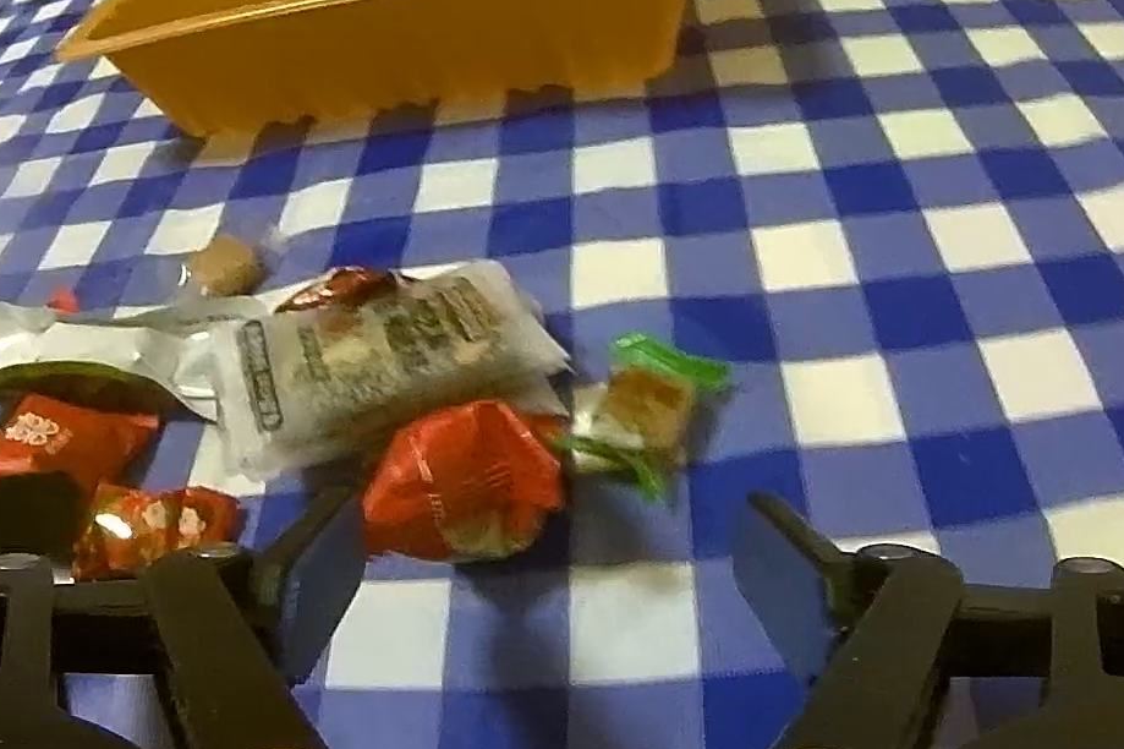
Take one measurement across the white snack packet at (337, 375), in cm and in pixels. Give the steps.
Physical size ≈ 8.4 cm
Edge pixels: (218, 406), (541, 323)
Size in pixels = sqrt((541 - 218)^2 + (406 - 323)^2) = 333 px
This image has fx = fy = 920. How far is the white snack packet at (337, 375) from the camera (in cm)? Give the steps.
Depth = focal length * physical size / size in pixels = 920 * 8.4 / 333 = 23.2 cm
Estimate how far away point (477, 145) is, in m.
0.337
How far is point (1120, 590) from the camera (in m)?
0.076
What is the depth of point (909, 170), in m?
0.285
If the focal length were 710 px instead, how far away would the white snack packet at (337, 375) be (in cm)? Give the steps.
Depth = focal length * physical size / size in pixels = 710 * 8.4 / 333 = 17.9 cm
